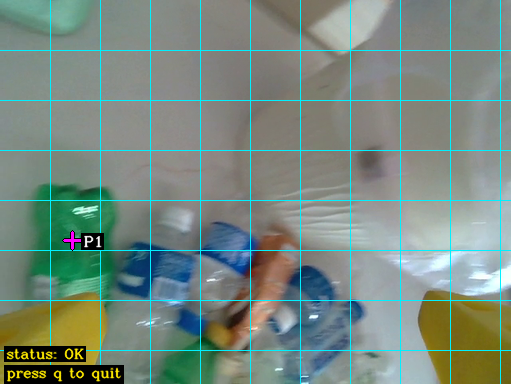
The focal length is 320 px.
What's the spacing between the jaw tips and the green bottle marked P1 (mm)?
199 mm

